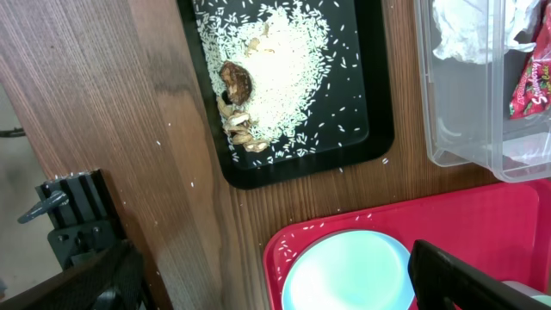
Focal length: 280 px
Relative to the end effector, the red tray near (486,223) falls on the right.
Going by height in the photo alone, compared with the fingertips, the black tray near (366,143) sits higher.
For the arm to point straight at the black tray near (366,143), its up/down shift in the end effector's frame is 6.4 centimetres down.
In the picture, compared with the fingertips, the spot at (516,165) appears higher.
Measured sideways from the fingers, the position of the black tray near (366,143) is 11.0 centimetres right.
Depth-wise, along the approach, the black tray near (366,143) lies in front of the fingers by 24.1 centimetres.
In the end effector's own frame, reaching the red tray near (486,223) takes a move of 30.4 centimetres right, 19.1 centimetres down and 24.5 centimetres forward.
